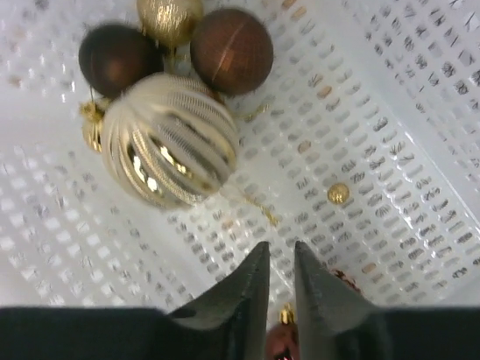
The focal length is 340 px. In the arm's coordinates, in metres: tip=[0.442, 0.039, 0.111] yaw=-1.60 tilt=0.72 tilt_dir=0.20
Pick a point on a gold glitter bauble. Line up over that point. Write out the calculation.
Gold glitter bauble: pixel (170, 16)
Spot straight below the gripper: (307, 212)
Gap right in the image ≈ -0.074 m
Gap up in the image ≈ 0.120 m
Image right, in the arm's axes = (cos(yaw), sin(yaw)) = (cos(-1.60), sin(-1.60)) = (-0.029, -1.000)
Image up, in the arm's axes = (-sin(yaw), cos(yaw)) = (1.000, -0.029)
Move = gap right × image right + gap up × image up = -0.074 × (-0.029, -1.000) + 0.120 × (1.000, -0.029) = (0.122, 0.071) m
Goal = tip + move = (0.442, 0.039) + (0.122, 0.071) = (0.564, 0.110) m
Length of the move = √(0.122² + 0.071²) = 0.141 m
Already lined up (within 0.02 m)? 0.141 ≥ 0.02, so no
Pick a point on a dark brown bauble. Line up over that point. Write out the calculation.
Dark brown bauble: pixel (232, 54)
Spot straight below the gripper: (307, 212)
Gap right in the image ≈ -0.033 m
Gap up in the image ≈ 0.093 m
Image right, in the arm's axes = (cos(yaw), sin(yaw)) = (cos(-1.60), sin(-1.60)) = (-0.029, -1.000)
Image up, in the arm's axes = (-sin(yaw), cos(yaw)) = (1.000, -0.029)
Move = gap right × image right + gap up × image up = -0.033 × (-0.029, -1.000) + 0.093 × (1.000, -0.029) = (0.094, 0.030) m
Goal = tip + move = (0.442, 0.039) + (0.094, 0.030) = (0.536, 0.069) m
Length of the move = √(0.094² + 0.030²) = 0.099 m
Already lined up (within 0.02 m)? 0.099 ≥ 0.02, so no
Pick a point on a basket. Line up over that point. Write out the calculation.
Basket: pixel (415, 99)
Spot straight below the gripper: (307, 212)
Gap right in the image ≈ 0.066 m
Gap up in the image ≈ 0.073 m
Image right, in the arm's axes = (cos(yaw), sin(yaw)) = (cos(-1.60), sin(-1.60)) = (-0.029, -1.000)
Image up, in the arm's axes = (-sin(yaw), cos(yaw)) = (1.000, -0.029)
Move = gap right × image right + gap up × image up = 0.066 × (-0.029, -1.000) + 0.073 × (1.000, -0.029) = (0.071, -0.068) m
Goal = tip + move = (0.442, 0.039) + (0.071, -0.068) = (0.513, -0.029) m
Length of the move = √(0.071² + (-0.068)²) = 0.098 m
Already lined up (within 0.02 m)? 0.098 ≥ 0.02, so no
